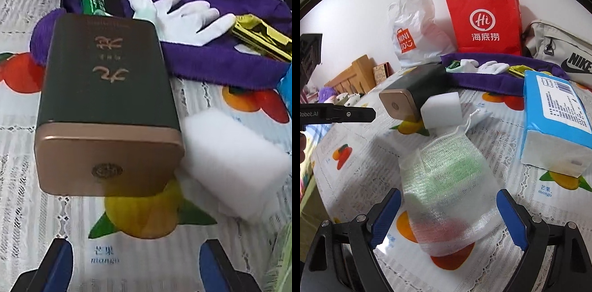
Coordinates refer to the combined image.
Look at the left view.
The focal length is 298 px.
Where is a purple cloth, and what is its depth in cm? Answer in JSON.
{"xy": [238, 62], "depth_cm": 25.8}
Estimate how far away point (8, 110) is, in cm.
21.4
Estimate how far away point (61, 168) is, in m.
0.161
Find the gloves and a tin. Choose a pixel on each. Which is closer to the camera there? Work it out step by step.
Gloves: at (180, 14), depth: about 31.4 cm
Tin: at (105, 105), depth: about 15.4 cm
Comparison: 15.4 < 31.4
Closer: tin
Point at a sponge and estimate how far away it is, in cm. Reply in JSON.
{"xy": [233, 163], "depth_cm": 18.4}
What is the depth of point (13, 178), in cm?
18.7
